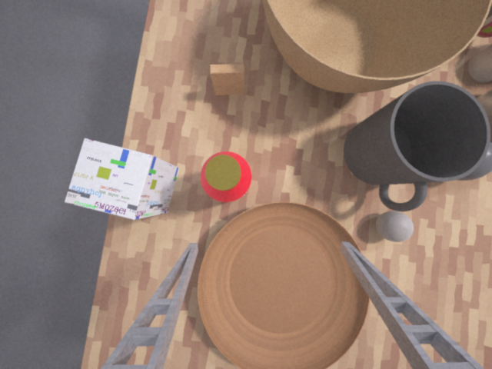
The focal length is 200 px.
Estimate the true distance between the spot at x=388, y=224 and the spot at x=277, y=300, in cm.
17 cm
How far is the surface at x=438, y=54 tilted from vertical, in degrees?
17 degrees
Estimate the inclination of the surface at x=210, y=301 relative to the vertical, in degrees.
55 degrees
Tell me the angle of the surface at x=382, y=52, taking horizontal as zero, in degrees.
51 degrees
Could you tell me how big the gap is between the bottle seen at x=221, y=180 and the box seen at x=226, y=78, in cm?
10 cm
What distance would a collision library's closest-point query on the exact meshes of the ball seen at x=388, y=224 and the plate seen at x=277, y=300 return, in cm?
4 cm
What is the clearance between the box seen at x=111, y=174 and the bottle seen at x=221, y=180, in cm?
5 cm
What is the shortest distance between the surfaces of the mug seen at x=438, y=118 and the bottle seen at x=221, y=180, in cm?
14 cm
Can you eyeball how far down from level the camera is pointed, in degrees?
86 degrees
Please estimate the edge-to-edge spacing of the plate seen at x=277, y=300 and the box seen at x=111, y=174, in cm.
7 cm
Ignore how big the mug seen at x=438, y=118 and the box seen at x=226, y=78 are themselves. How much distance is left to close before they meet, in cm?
16 cm
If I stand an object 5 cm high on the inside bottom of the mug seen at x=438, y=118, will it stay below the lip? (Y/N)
Y
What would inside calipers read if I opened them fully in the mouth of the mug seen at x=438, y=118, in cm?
9 cm
